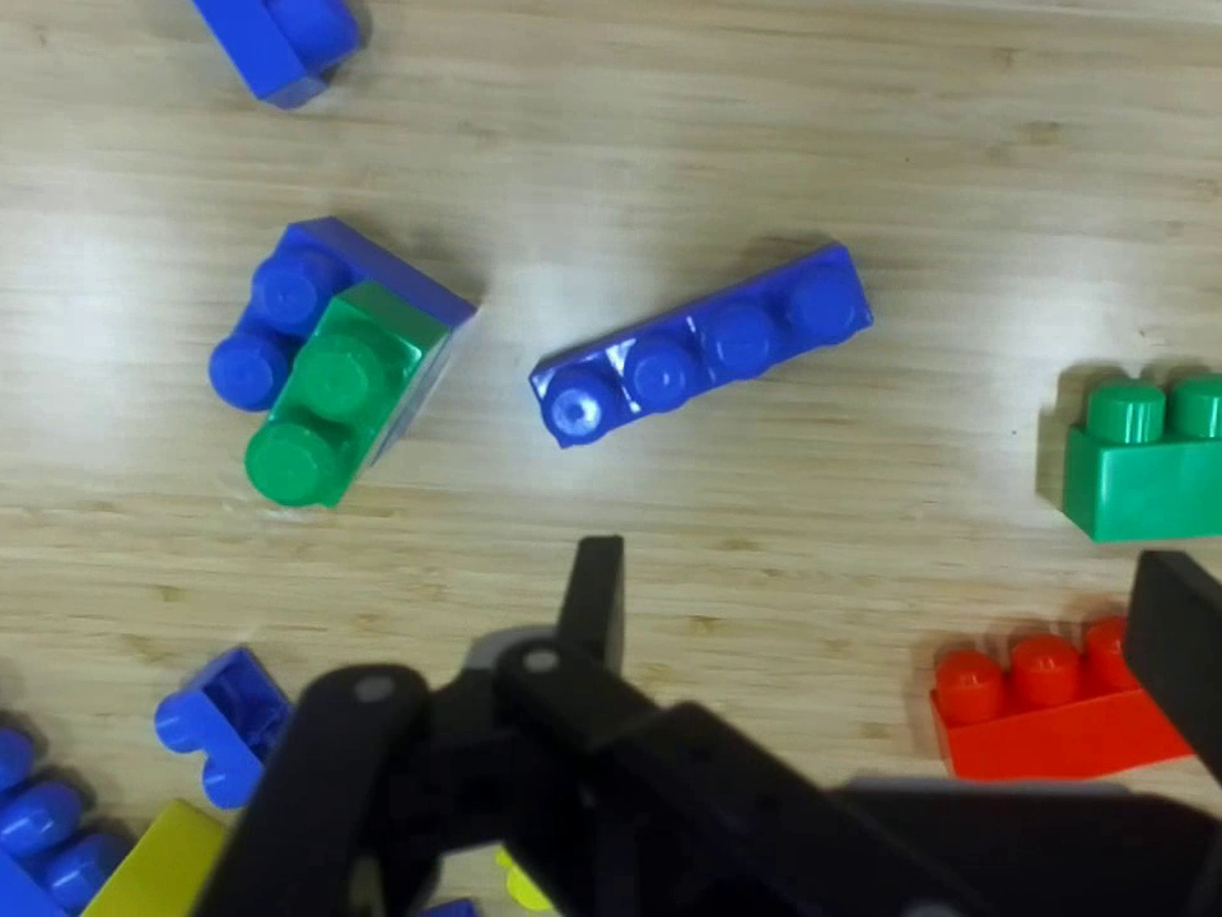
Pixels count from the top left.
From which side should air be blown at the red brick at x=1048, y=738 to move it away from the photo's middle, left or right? left
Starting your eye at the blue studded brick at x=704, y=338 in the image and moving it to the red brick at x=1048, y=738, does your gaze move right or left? right
